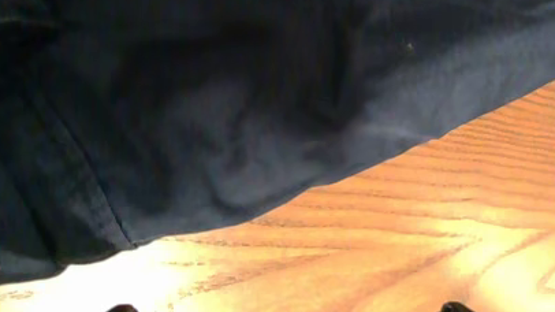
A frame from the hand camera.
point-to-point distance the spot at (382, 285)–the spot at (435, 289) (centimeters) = 4.7
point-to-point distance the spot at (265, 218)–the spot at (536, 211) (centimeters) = 20.3
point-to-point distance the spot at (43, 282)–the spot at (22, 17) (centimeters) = 9.5
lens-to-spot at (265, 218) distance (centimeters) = 18.2
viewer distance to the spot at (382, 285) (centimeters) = 23.3
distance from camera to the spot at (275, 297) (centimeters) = 19.9
